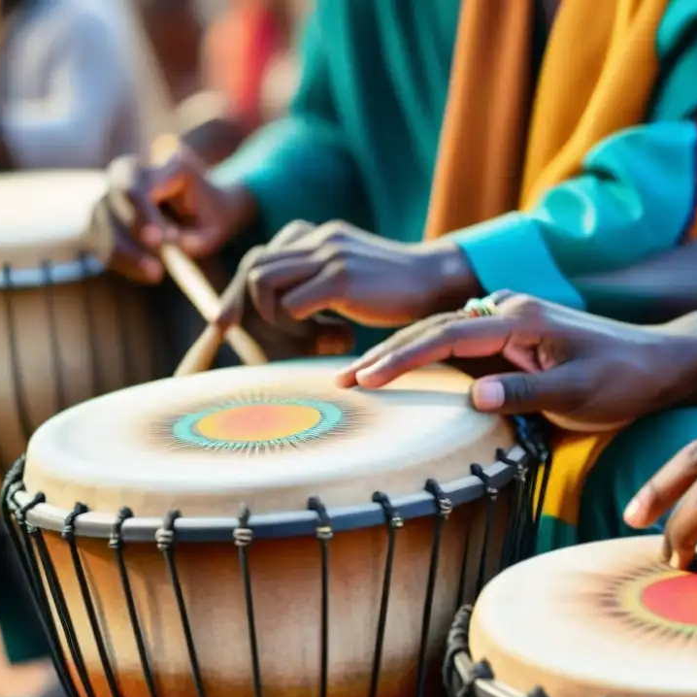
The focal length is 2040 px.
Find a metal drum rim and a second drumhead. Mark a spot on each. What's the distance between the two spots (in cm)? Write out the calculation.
Metal drum rim: at (269, 520), depth: about 122.8 cm
Second drumhead: at (259, 442), depth: about 131.5 cm
Difference across the image: about 4.6 cm
Depth difference = 131.5 - 122.8 = 8.7 cm
Straight-line distance = sqrt(difference across the image^2 + depth difference^2) = sqrt(4.6^2 + 8.7^2) = 9.8 cm
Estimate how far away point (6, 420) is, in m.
1.81
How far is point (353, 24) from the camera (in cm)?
187.3
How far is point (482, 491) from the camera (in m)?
1.29
